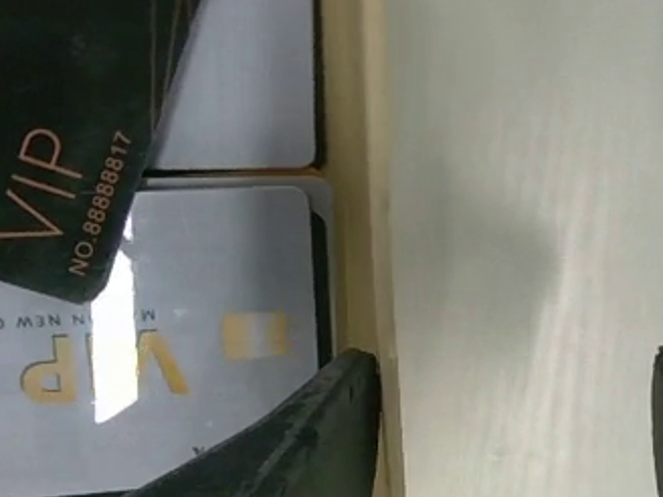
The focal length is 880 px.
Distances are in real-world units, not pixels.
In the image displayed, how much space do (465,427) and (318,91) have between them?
0.076 m

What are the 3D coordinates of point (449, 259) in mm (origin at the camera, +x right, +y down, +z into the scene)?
(24, 2, 177)

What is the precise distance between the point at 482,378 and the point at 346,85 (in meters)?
0.067

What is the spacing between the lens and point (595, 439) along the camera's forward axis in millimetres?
186

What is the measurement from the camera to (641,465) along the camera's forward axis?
7.41 inches

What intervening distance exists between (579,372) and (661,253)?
0.032 m

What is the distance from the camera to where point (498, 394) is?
18.4cm

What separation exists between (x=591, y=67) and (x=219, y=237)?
8.0 cm

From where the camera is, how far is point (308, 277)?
178 mm

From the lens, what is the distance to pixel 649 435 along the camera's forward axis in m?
0.186

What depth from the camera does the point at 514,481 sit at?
0.618 ft

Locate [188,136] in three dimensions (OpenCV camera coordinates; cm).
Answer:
(-2.5, -2.1, 17.1)

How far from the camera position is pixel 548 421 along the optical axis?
0.608 ft

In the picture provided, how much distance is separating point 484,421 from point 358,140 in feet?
0.215

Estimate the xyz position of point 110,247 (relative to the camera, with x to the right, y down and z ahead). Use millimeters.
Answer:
(-39, 0, 175)

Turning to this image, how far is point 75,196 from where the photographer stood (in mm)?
172

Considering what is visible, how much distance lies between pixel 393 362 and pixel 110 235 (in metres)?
0.058

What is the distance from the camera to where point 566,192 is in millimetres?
175
